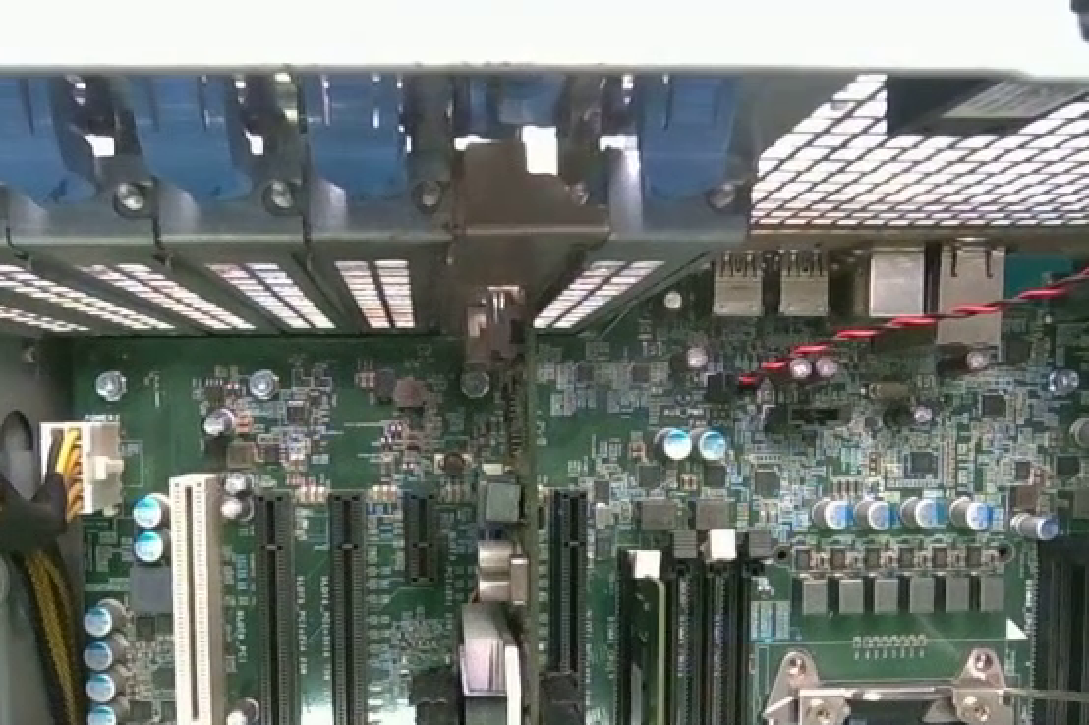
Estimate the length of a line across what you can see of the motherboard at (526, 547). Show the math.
Real size ≈ 27.5 cm
Opposite edges: (86, 521), (1042, 579)
Size in the image = √((1042 − 86)² + (579 − 521)²) = 958 px
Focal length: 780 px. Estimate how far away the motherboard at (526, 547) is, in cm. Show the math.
Depth = focal length × real size ÷ size in the image = 780 × 27.5 ÷ 958 = 22.4 cm
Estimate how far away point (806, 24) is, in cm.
6.6
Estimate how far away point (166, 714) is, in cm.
21.6
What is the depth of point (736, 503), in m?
0.22
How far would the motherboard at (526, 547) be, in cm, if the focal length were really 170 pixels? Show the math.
Depth = focal length × real size ÷ size in the image = 170 × 27.5 ÷ 958 = 4.9 cm
